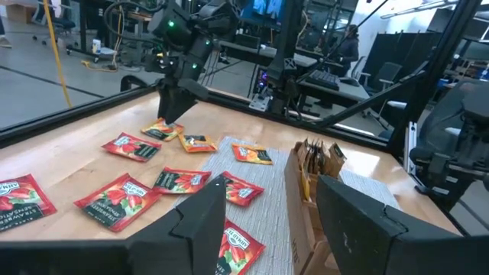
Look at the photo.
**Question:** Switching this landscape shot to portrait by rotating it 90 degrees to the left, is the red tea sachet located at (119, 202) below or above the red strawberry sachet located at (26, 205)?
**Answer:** Above

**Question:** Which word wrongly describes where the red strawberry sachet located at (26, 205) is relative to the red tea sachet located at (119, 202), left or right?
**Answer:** Right

